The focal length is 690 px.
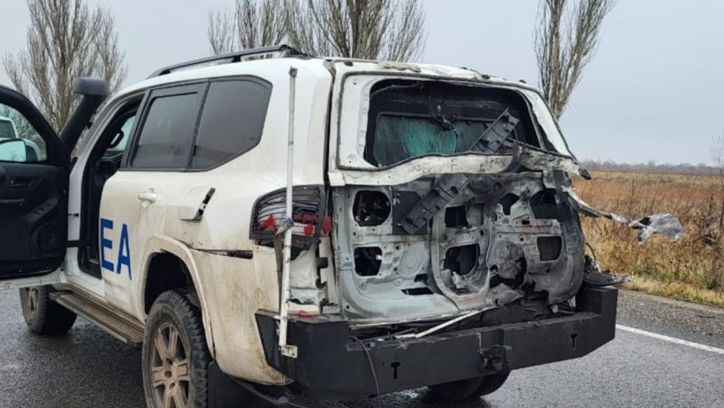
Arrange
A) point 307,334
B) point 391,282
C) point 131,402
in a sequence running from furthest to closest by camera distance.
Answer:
1. point 131,402
2. point 391,282
3. point 307,334

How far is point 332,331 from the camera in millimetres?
2764

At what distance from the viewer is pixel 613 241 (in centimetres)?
1017

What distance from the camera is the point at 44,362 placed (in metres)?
5.05

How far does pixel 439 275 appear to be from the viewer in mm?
3381

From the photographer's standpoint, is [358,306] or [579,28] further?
[579,28]

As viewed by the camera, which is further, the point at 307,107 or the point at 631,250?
the point at 631,250

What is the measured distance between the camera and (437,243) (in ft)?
11.1

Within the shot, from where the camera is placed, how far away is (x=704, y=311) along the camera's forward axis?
7185mm

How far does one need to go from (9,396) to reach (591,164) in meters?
60.7

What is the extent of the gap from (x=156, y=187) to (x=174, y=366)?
974 mm

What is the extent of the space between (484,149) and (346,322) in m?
1.28

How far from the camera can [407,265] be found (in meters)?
3.32

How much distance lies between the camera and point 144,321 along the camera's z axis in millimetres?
3931

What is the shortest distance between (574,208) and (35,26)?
30291 mm

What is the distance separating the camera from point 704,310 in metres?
7.23

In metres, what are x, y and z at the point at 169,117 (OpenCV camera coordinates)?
(-1.12, -0.50, 4.13)

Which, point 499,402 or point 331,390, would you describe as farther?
point 499,402

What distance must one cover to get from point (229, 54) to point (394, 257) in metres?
1.79

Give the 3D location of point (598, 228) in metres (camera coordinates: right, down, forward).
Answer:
(3.71, 0.39, 10.66)

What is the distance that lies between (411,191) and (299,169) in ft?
2.01

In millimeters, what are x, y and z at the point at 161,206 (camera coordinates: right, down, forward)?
(-1039, 17, 3670)

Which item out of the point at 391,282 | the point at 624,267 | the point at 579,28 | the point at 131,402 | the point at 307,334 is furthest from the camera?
the point at 579,28
